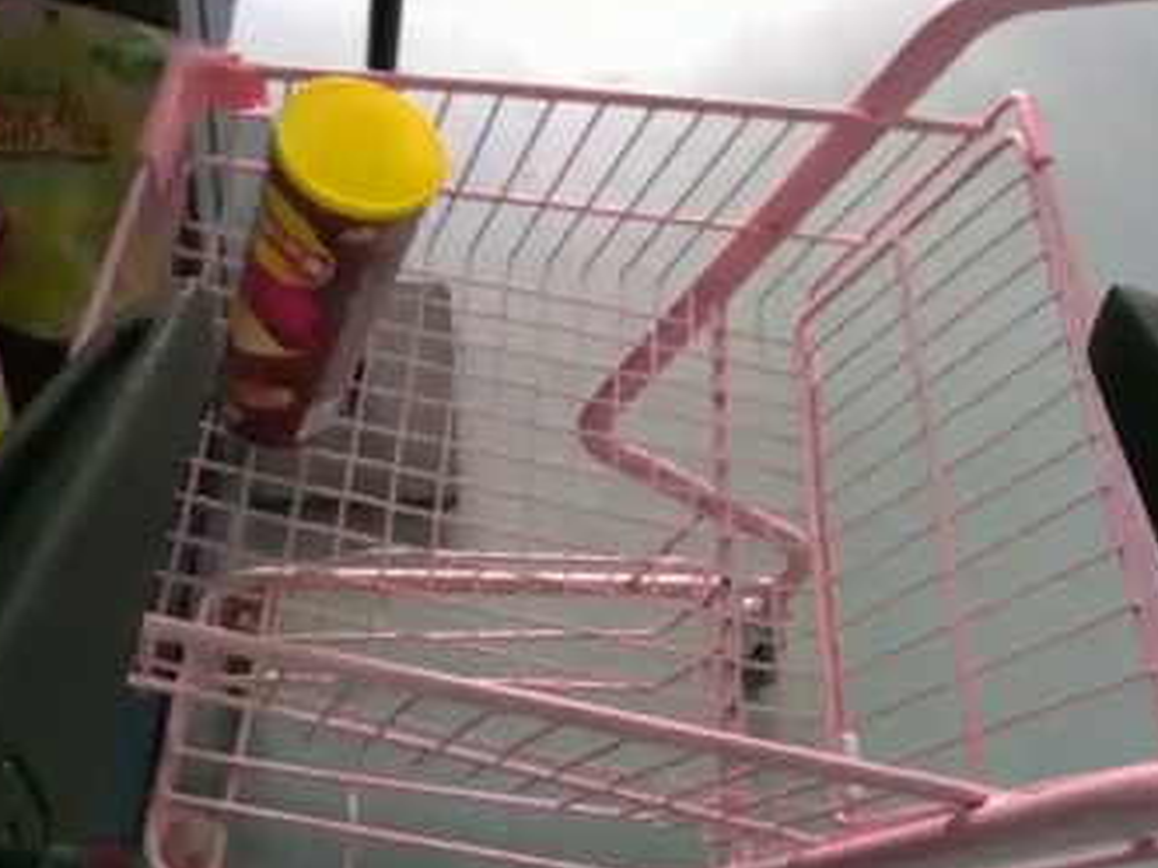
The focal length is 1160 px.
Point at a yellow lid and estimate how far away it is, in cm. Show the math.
Position in the image: (358, 138)
Edges: (286, 101), (431, 198)
Span in pixels = √((431 - 286)² + (198 - 101)²) = 174 px
True span ≈ 6.9 cm
Depth = focal length · true span / span in pixels = 1160 · 6.9 / 174 = 46.0 cm
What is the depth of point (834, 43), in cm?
191.8
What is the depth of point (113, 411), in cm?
10.1
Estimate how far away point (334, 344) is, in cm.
52.8
